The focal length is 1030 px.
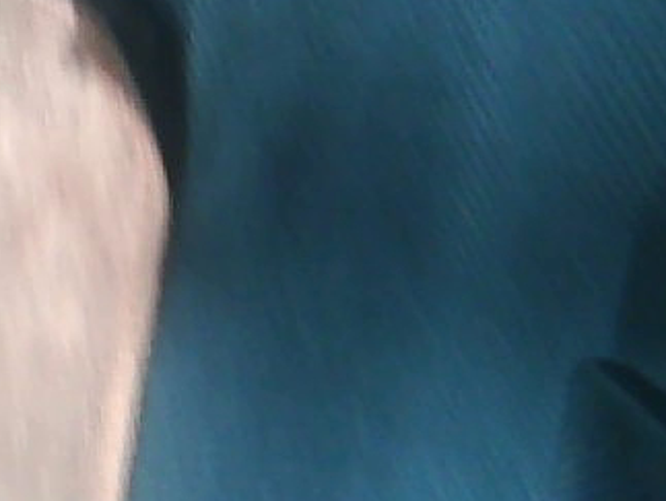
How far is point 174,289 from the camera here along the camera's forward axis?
153 mm

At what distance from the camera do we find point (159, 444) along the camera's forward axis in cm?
16.2

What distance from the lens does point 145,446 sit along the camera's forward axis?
6.38 inches

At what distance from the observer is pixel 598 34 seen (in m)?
0.13

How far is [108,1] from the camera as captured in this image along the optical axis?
14.3cm

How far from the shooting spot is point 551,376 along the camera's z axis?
147 millimetres

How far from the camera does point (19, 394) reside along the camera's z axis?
0.536 ft

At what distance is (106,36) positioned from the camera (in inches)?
5.68

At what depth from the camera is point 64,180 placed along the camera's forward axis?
0.497 ft
